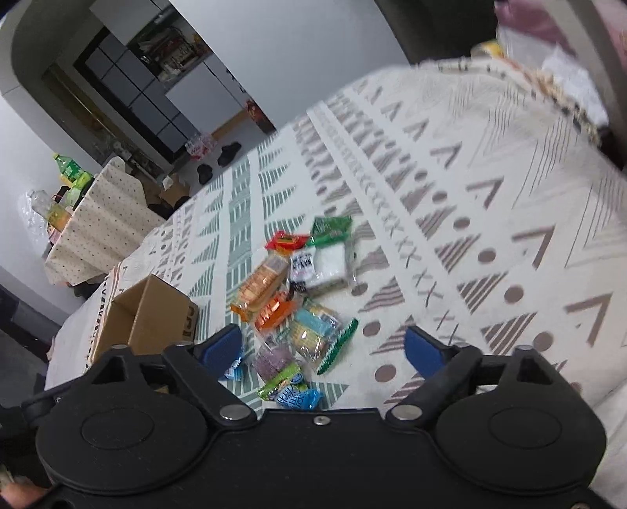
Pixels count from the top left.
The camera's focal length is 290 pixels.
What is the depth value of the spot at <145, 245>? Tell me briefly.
Approximately 763 millimeters.

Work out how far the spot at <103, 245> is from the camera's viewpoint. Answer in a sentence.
I'd estimate 879 millimeters.

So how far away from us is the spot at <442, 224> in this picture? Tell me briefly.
275 millimeters.

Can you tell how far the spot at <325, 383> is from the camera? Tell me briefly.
Close to 248 millimeters.

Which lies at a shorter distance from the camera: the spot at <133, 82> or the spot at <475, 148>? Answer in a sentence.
The spot at <475, 148> is nearer the lens.

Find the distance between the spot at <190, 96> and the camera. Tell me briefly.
Roughly 2237 millimeters.

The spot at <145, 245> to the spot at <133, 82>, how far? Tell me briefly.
Somewhere around 2905 millimeters.

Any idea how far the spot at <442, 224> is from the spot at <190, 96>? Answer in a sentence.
That's roughly 2804 millimeters.

